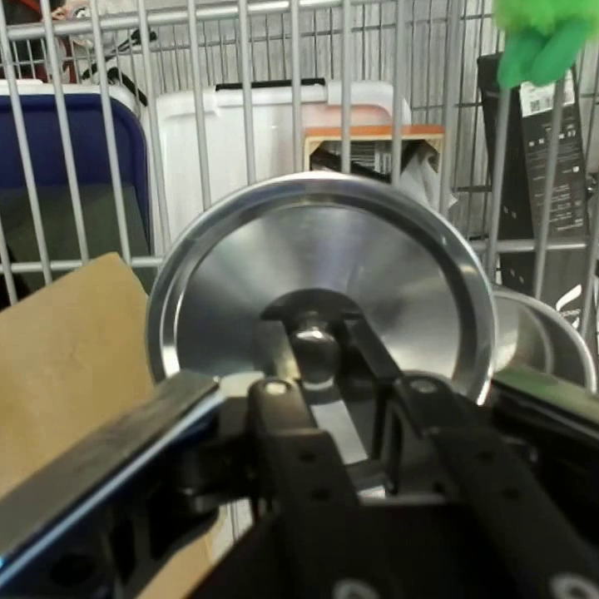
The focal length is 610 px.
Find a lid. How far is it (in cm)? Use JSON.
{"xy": [329, 231], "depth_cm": 17.6}
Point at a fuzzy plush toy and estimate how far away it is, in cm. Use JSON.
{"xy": [550, 26], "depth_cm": 20.1}
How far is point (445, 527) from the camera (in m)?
0.090
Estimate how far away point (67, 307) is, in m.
0.243
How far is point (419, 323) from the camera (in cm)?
17.9
